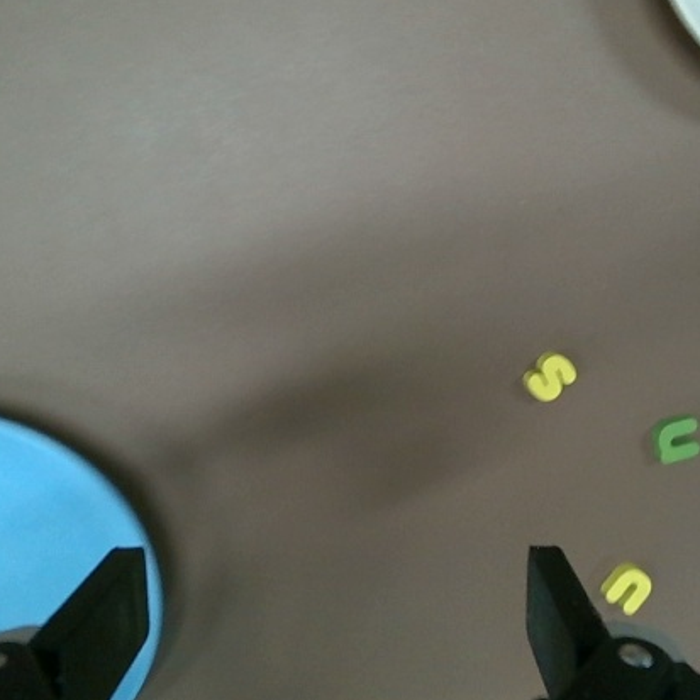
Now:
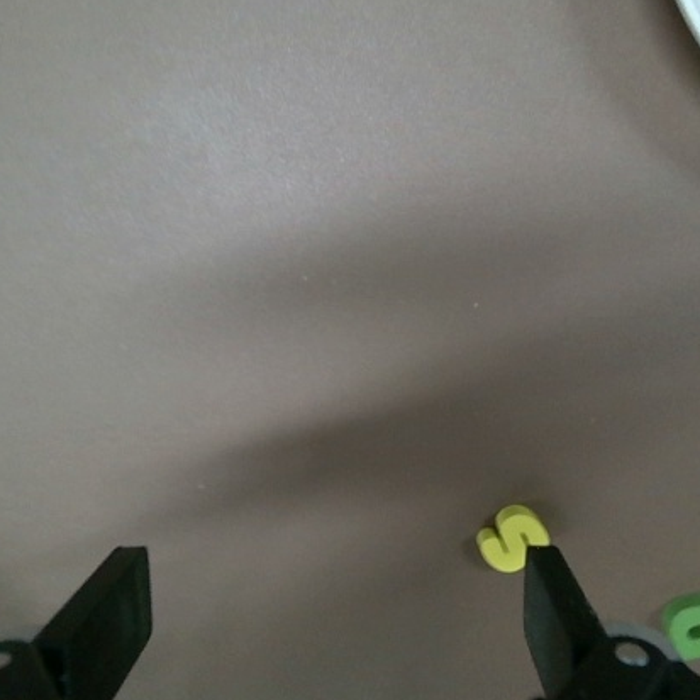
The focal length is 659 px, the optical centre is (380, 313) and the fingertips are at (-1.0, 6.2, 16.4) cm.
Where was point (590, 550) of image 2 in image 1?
[604, 385]
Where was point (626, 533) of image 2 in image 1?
[627, 371]
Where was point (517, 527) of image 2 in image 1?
[553, 365]
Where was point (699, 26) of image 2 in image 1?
[676, 3]
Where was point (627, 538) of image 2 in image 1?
[629, 375]
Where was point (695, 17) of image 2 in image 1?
out of view
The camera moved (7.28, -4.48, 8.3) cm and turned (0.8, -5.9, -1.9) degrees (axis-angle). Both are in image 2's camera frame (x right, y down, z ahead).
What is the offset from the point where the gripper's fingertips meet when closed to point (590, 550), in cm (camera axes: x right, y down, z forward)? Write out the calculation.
Match in image 1: (604, 385)
Lens distortion: small
Corrected for the turn = (604, 385) rotated by (-0.8, 5.9, 1.9) degrees = (680, 406)
Parallax in y = 406 - 550 = -144 px
Pixels from centre = 406 - 313 = 93 px
Depth = (focal length * move down - pixels from centre * move ahead) / parallax = (659 * (-4.48) - 93 * 8.3) / (-144) = (-2952.32 - 771.9) / (-144) = -3724.22 / (-144) = 25.9 cm
Right of the camera = (x - centre x) * depth / focal length = (590 - 380) * 25.9 / 659 = 8.3 cm
Down from the camera = (y - centre y) * depth / focal length = (550 - 313) * 25.9 / 659 = 9.3 cm
From the fingertips = (right, down, depth) - fingertips = (8.3, 9.3, 25.9) - (-1.0, 6.2, 16.4) = (9.3, 3.1, 9.5) cm
Between the fingers? no
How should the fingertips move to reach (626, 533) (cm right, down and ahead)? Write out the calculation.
Match in image 1: (627, 371)
Lens distortion: small
Corrected for the turn = (627, 371) rotated by (-0.8, 5.9, 1.9) degrees = (706, 393)
Parallax in y = 393 - 533 = -140 px
Pixels from centre = 393 - 313 = 80 px
Depth = (focal length * move down - pixels from centre * move ahead) / parallax = (659 * (-4.48) - 80 * 8.3) / (-140) = (-2952.32 - 664) / (-140) = -3616.32 / (-140) = 25.8 cm
Right of the camera = (x - centre x) * depth / focal length = (626 - 380) * 25.8 / 659 = 9.6 cm
Down from the camera = (y - centre y) * depth / focal length = (533 - 313) * 25.8 / 659 = 8.6 cm
From the fingertips = (right, down, depth) - fingertips = (9.6, 8.6, 25.8) - (-1.0, 6.2, 16.4) = (10.6, 2.4, 9.4) cm
Between the fingers? no
